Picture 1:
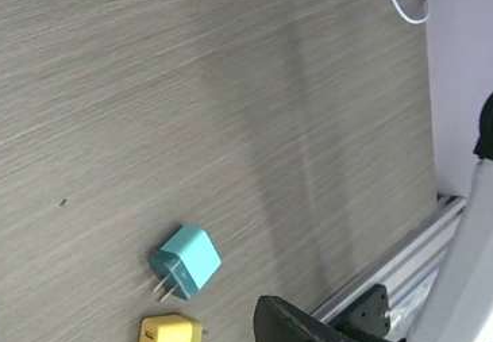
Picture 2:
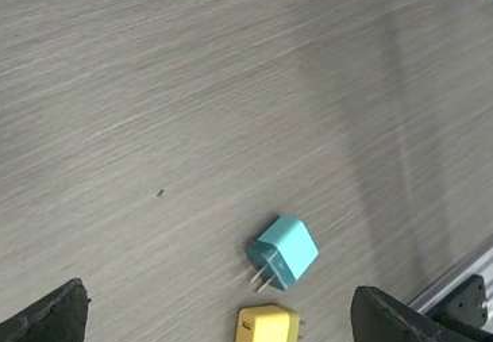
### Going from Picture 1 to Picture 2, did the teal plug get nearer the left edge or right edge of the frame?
right edge

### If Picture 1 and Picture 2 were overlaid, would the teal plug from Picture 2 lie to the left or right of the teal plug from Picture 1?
right

